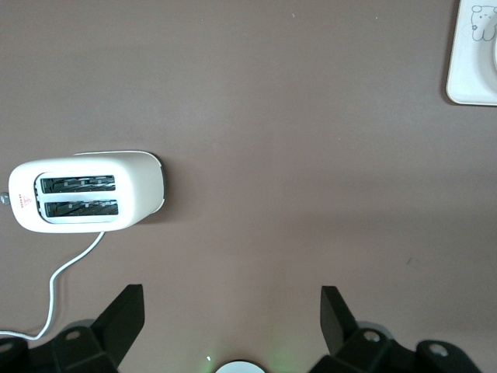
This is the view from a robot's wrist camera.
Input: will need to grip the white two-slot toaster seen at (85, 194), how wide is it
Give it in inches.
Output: 5.5 inches
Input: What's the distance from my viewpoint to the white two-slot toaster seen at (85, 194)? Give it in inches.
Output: 21.0 inches
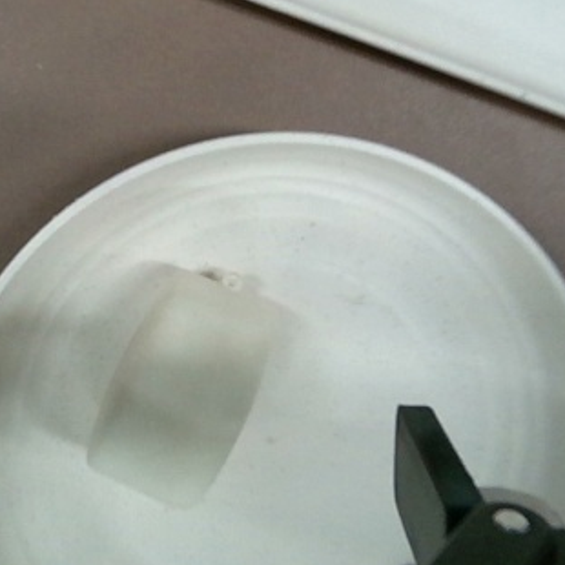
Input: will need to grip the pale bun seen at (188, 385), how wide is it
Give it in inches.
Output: 1.6 inches
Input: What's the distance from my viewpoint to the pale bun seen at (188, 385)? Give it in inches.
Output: 8.3 inches
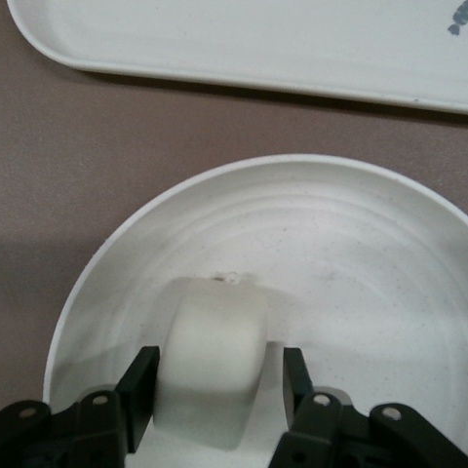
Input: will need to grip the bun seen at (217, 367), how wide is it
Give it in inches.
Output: 1.4 inches
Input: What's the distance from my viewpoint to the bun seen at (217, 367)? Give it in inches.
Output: 5.2 inches
